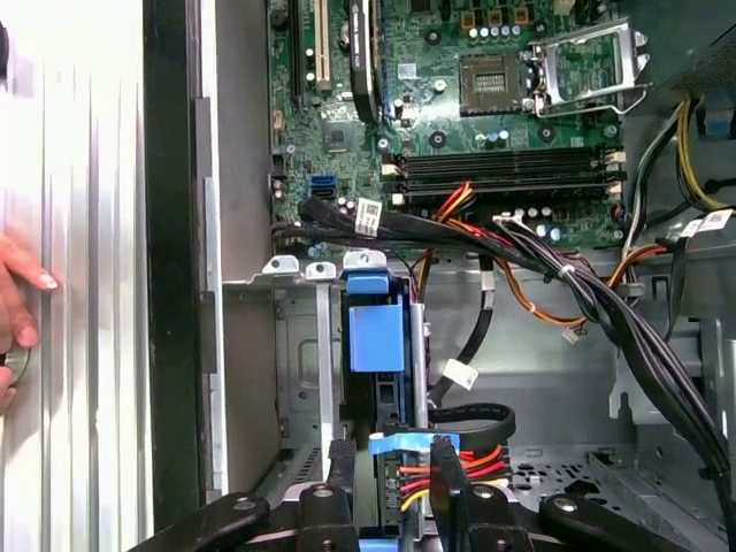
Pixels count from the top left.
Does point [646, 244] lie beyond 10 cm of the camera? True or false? true
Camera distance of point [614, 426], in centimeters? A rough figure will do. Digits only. 32
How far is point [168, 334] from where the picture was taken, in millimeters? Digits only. 170
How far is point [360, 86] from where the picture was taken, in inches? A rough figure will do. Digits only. 10
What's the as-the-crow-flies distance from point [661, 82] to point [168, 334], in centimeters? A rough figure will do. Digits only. 31
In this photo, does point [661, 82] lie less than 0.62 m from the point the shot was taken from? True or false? true
